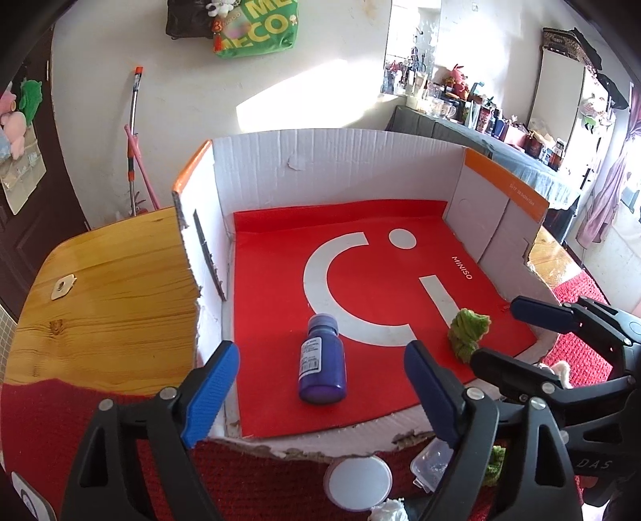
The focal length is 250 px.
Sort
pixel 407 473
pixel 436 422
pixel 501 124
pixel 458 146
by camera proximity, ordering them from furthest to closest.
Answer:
pixel 501 124 → pixel 458 146 → pixel 407 473 → pixel 436 422

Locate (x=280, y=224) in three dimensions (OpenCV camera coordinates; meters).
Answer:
(-0.043, -0.056, 0.253)

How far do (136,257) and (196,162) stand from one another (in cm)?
17.9

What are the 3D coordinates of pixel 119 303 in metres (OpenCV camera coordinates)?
(-0.209, 0.026, 0.190)

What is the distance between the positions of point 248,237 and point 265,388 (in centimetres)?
15.9

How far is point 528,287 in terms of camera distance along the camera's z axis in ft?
0.578

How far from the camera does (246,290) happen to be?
0.204 m

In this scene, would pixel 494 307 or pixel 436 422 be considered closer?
pixel 436 422

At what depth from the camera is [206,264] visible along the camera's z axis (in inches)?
6.58

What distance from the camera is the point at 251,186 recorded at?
219 millimetres

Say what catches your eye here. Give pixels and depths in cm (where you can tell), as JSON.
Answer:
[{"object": "green banner", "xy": [256, 28]}, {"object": "bottle", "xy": [322, 365], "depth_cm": 13.2}, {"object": "red mat", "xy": [360, 224], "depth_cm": 27.4}]

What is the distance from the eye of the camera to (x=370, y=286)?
21.6 centimetres

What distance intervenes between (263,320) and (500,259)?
24.4 centimetres

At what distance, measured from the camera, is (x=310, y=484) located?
0.108m

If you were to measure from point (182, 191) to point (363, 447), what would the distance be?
15.5 centimetres

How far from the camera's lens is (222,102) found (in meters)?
0.840

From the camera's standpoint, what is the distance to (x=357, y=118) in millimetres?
1064

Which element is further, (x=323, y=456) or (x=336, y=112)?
(x=336, y=112)
